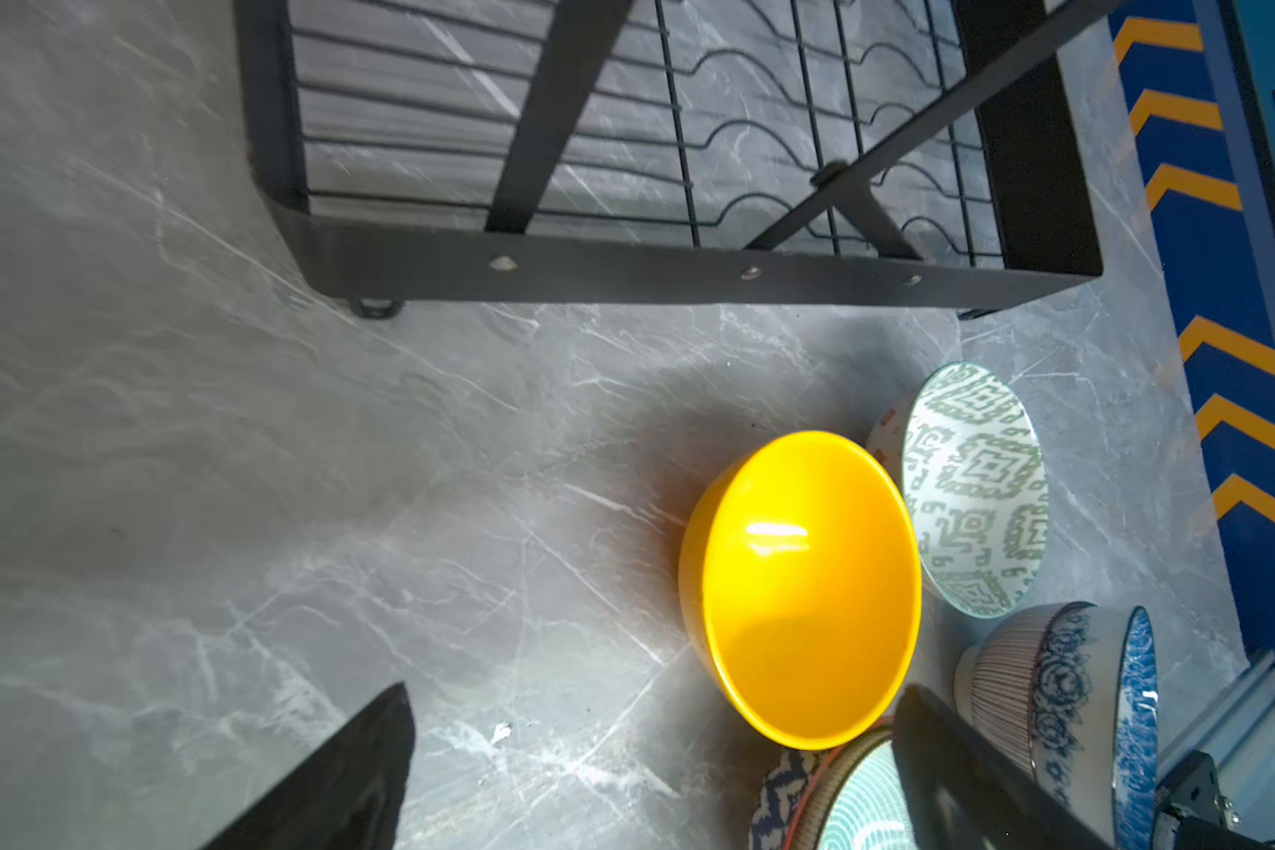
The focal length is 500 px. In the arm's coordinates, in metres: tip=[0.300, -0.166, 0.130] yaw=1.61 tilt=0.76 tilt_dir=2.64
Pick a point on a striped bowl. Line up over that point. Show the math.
Striped bowl: pixel (1000, 672)
Going straight down, the gripper lands at: (520, 615)
Error right in the image ≈ 0.243 m
Error up in the image ≈ -0.042 m
Image right, in the arm's axes = (cos(yaw), sin(yaw)) = (cos(1.61), sin(1.61)) = (-0.039, 0.999)
Image up, in the arm's axes = (-sin(yaw), cos(yaw)) = (-0.999, -0.039)
Move = error right × image right + error up × image up = 0.243 × (-0.039, 0.999) + (-0.042) × (-0.999, -0.039) = (0.032, 0.244) m
Goal = tip + move = (0.300, -0.166) + (0.032, 0.244) = (0.332, 0.078) m
Length of the move = √(0.032² + 0.244²) = 0.246 m
Lined up before moving (within 0.02 m)? 0.246 ≥ 0.02, so no
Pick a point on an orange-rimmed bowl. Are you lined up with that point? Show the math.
Orange-rimmed bowl: pixel (779, 803)
Going straight down, the gripper lands at: (520, 615)
Error right in the image ≈ 0.092 m
Error up in the image ≈ -0.068 m
Image right, in the arm's axes = (cos(yaw), sin(yaw)) = (cos(1.61), sin(1.61)) = (-0.039, 0.999)
Image up, in the arm's axes = (-sin(yaw), cos(yaw)) = (-0.999, -0.039)
Move = error right × image right + error up × image up = 0.092 × (-0.039, 0.999) + (-0.068) × (-0.999, -0.039) = (0.064, 0.095) m
Goal = tip + move = (0.300, -0.166) + (0.064, 0.095) = (0.364, -0.071) m
Length of the move = √(0.064² + 0.095²) = 0.115 m
Lined up (within 0.02 m)? 0.115 ≥ 0.02, so no
